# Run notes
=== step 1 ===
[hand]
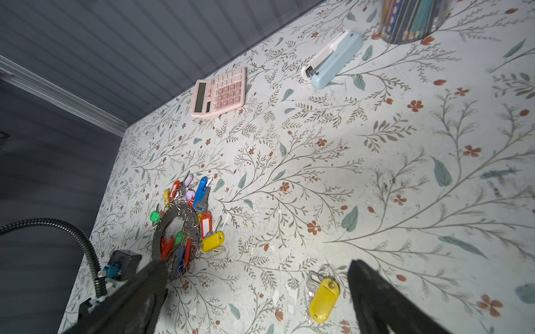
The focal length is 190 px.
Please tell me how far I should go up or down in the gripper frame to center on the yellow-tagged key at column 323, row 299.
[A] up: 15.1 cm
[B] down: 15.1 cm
B
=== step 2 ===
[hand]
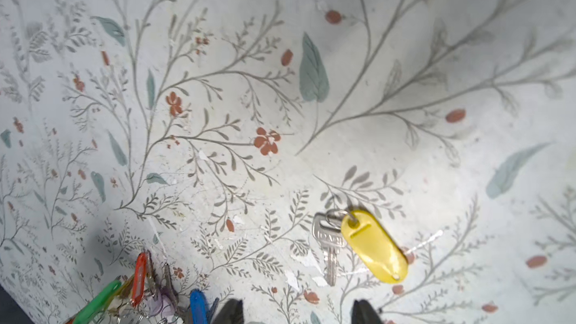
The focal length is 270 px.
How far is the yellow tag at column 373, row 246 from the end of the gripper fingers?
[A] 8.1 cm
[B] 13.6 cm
A
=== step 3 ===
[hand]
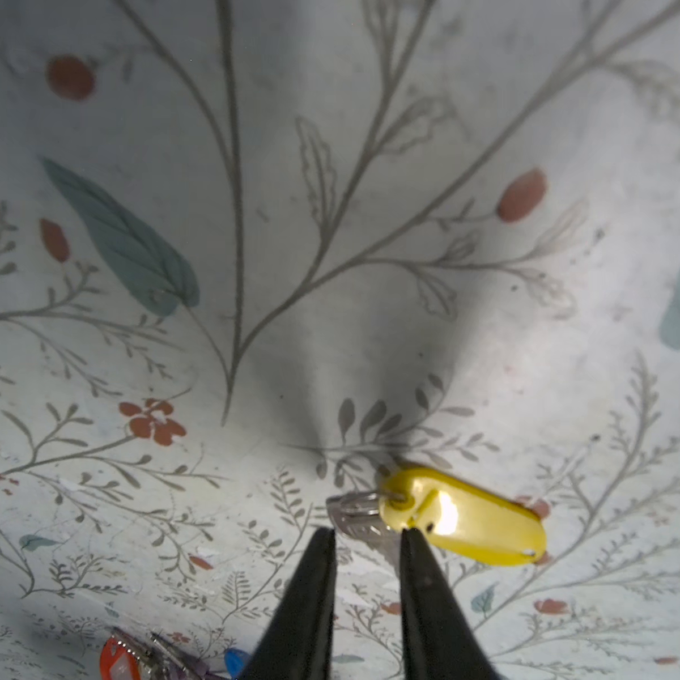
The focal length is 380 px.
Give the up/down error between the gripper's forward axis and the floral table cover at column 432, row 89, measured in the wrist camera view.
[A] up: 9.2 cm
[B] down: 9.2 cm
A
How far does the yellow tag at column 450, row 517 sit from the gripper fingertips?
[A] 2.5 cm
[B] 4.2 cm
A
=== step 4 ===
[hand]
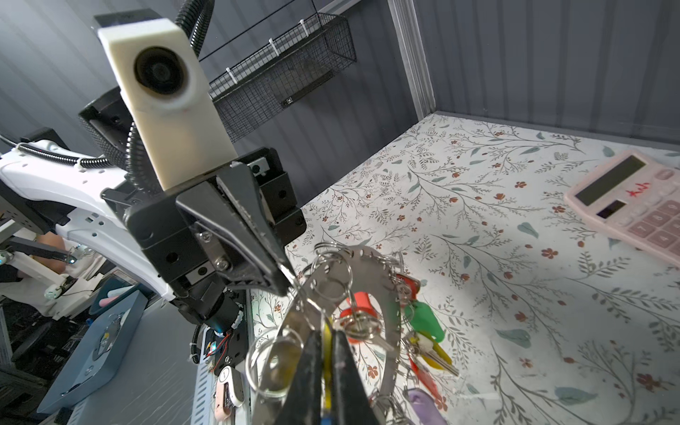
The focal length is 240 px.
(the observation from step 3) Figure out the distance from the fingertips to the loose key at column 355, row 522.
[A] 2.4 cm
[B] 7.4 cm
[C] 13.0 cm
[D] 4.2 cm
A
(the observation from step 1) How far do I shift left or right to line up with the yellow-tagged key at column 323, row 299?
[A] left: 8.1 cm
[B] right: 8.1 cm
B
